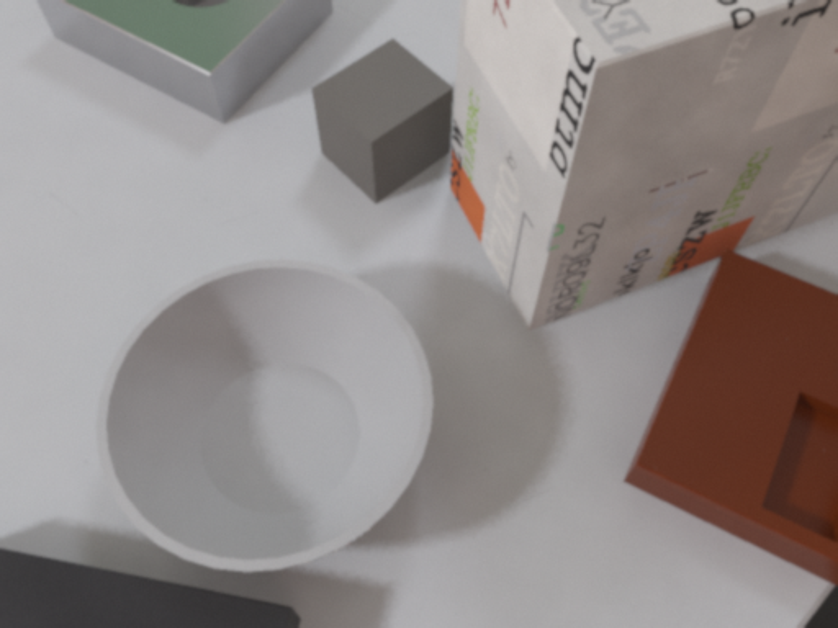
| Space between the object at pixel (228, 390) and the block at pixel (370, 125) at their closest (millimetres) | 52 |
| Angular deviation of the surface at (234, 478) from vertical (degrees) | 90 |
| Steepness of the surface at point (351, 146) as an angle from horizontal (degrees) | 90 |
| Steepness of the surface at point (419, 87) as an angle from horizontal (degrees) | 0 |
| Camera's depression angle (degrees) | 61 |
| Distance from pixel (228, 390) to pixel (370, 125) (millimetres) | 106 |
